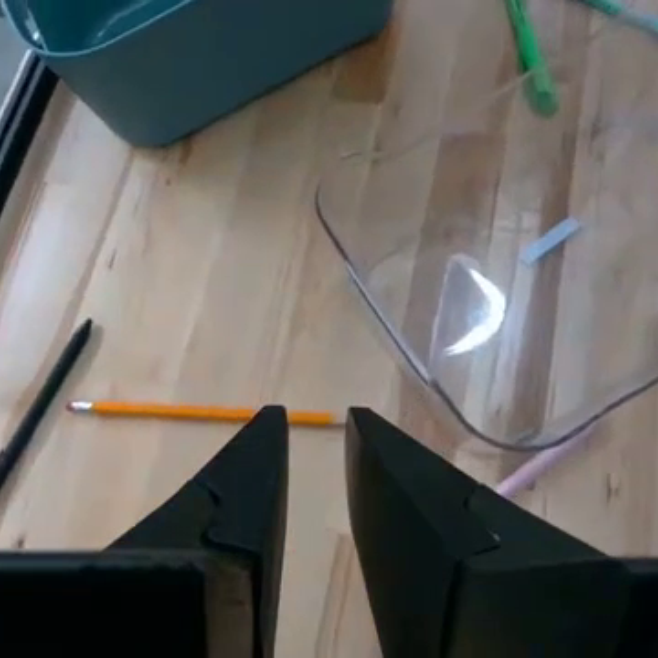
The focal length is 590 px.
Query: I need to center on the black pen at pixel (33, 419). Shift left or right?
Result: Aligning the TCP with the black pen at pixel (33, 419) requires a shift to the left.
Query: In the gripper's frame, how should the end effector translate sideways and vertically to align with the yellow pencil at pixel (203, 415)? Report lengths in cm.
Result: The sideways and vertical offset from the gripper's axis to the yellow pencil at pixel (203, 415) is 5.4 centimeters to the left and 12.2 centimeters down.
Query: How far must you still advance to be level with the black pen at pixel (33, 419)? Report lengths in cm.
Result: The approach-axis offset between the TCP and the black pen at pixel (33, 419) is 25.6 centimeters.
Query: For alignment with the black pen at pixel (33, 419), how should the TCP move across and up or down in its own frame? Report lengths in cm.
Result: Aligning the claw with the black pen at pixel (33, 419) in the end effector's frame takes 17.0 centimeters to the left and 13.3 centimeters down.
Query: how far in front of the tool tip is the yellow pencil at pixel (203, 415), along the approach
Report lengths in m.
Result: Measured along the approach axis, the fingertips are short of the yellow pencil at pixel (203, 415) by 0.240 meters.
